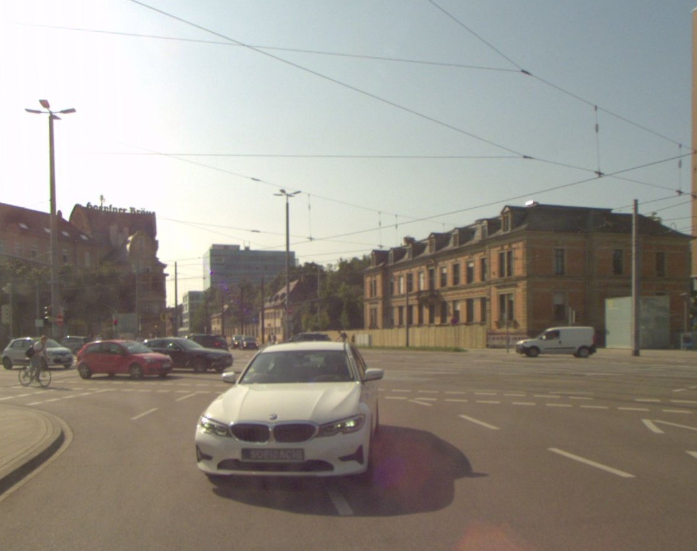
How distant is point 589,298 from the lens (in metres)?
57.4

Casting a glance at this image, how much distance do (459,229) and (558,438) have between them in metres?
59.3

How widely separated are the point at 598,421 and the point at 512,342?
44240mm

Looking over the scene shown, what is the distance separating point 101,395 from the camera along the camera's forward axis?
603 inches

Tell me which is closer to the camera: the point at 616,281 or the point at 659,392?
the point at 659,392

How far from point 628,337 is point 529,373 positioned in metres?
29.8

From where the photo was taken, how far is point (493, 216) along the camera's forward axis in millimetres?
65854

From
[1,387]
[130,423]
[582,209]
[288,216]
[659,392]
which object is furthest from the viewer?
[582,209]

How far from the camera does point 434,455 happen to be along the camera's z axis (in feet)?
24.7

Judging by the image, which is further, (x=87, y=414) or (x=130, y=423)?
(x=87, y=414)

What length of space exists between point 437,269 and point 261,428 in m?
66.4

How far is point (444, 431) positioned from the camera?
365 inches

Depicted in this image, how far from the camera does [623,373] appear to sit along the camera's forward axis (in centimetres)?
2195

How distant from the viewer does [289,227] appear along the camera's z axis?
166 ft

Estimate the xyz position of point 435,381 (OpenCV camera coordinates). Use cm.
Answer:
(270, 353, 1857)

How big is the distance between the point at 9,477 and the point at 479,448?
6.15 meters

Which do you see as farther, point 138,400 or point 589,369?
point 589,369

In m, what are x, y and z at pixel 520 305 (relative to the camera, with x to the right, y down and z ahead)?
(15.70, 3.12, 55.72)

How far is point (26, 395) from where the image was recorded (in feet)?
51.3

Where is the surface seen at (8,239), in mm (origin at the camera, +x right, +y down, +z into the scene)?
(-44195, -4695, 68537)

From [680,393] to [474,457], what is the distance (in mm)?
10439

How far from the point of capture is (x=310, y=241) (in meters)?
23.5

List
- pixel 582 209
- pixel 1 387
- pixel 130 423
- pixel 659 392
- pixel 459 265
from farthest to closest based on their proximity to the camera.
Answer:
pixel 459 265, pixel 582 209, pixel 1 387, pixel 659 392, pixel 130 423
